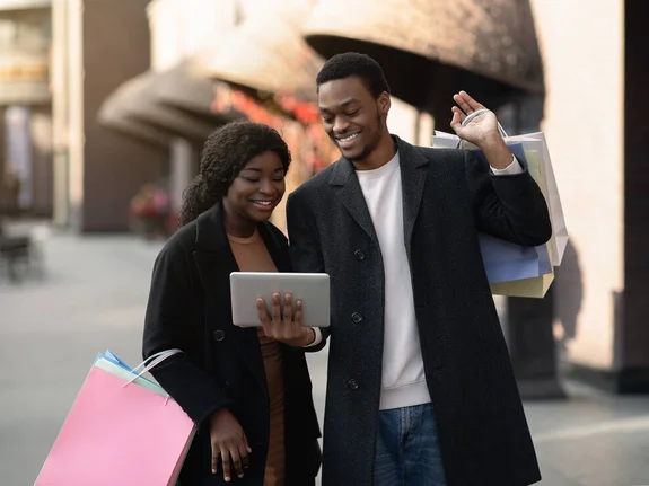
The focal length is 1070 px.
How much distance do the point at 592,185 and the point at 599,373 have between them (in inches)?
64.2

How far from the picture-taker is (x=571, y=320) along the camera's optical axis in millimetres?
9766

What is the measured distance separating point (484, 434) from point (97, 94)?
45.6 m

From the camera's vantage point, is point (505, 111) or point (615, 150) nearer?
point (615, 150)

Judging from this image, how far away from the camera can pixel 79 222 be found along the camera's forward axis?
4649 cm

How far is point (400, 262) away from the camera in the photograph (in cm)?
321

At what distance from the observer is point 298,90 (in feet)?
48.9

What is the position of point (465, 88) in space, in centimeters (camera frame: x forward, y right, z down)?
(1160, 152, -167)

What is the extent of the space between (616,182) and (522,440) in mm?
6065

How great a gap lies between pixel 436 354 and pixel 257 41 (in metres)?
13.1

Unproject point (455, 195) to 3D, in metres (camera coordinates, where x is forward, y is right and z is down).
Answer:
(3.27, 0.40, -0.14)

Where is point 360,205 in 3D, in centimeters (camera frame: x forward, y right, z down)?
(323, 11, -11)

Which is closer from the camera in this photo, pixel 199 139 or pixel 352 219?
pixel 352 219

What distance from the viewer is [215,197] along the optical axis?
3491 millimetres

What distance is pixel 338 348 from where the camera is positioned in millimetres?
3225

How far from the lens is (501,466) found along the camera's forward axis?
3.21 meters

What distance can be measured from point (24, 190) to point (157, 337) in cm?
7968

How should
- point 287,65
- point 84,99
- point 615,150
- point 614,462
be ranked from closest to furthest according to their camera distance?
point 614,462, point 615,150, point 287,65, point 84,99

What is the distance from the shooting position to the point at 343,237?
128 inches

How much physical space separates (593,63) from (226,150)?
21.7 ft

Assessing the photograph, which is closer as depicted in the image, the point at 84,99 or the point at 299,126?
the point at 299,126

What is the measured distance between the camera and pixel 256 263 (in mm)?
3448

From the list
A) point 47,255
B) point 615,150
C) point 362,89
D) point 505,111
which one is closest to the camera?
point 362,89
